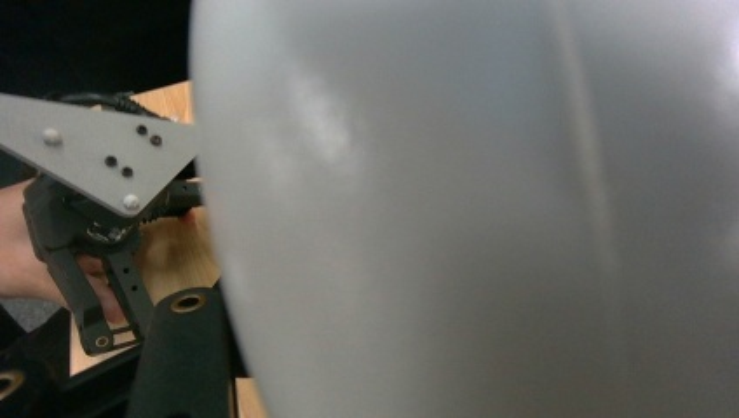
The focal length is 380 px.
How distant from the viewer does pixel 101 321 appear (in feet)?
0.604

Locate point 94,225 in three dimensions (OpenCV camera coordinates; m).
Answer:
(-0.138, 0.009, 0.190)

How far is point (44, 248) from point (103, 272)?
0.032m

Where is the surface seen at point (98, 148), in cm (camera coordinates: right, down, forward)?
(-11.4, -2.5, 15.9)

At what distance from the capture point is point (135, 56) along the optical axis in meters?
1.029

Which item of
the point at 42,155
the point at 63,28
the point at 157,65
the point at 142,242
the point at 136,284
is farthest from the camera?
the point at 157,65

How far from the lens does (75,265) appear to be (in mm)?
183

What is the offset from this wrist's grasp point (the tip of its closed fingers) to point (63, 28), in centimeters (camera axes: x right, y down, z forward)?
(-73.9, -43.7, 78.8)

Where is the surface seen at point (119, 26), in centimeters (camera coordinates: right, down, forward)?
(-64.0, -46.7, 96.5)

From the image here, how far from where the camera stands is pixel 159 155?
17.5cm

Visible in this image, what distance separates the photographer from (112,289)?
20.2 cm

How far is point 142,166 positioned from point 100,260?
0.239 ft

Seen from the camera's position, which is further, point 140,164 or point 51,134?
point 140,164

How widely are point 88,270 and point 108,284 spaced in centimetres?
1.3

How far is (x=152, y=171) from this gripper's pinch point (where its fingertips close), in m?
0.125

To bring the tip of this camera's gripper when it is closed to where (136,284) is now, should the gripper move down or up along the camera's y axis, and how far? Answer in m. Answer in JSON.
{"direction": "down", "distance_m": 0.034}

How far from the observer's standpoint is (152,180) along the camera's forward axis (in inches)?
6.70

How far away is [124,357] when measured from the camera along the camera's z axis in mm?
203

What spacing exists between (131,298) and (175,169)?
0.075 m

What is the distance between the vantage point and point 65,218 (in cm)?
18.2

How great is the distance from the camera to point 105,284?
0.668 feet

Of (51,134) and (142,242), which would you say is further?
(142,242)

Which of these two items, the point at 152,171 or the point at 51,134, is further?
the point at 152,171

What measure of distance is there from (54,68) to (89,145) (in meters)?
1.083

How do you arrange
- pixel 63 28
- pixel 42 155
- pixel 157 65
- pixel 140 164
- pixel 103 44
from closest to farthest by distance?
pixel 42 155 → pixel 140 164 → pixel 63 28 → pixel 103 44 → pixel 157 65

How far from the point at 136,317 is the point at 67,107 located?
0.349 feet
